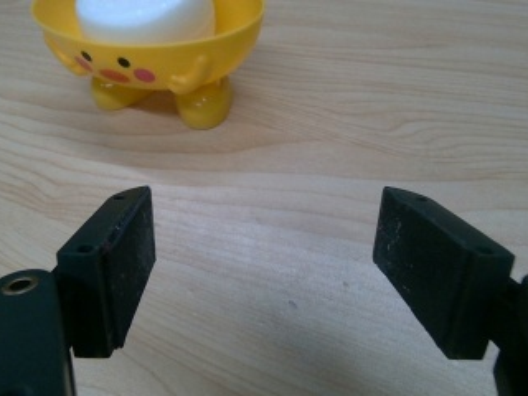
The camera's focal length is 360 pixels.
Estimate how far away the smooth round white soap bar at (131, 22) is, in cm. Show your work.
Physical span ≈ 6.2 cm
Edge pixels: (80, 22), (213, 22)
Span in the image = 213 − 80 = 133 px
Distance from the camera = focal length × physical span / span in the image = 360 × 6.2 / 133 = 16.8 cm
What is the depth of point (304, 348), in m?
0.13
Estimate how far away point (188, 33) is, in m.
0.16
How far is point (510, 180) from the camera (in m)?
0.16
